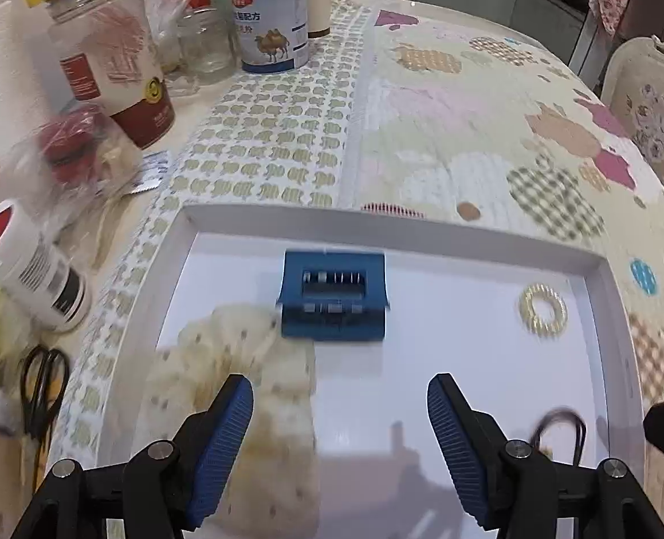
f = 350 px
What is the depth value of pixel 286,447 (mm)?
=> about 159 mm
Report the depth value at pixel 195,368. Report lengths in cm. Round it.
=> about 18 cm
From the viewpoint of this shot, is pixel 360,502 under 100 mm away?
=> no
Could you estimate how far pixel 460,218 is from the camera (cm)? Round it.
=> about 28 cm
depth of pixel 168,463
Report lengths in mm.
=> about 67 mm
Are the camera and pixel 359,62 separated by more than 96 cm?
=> no
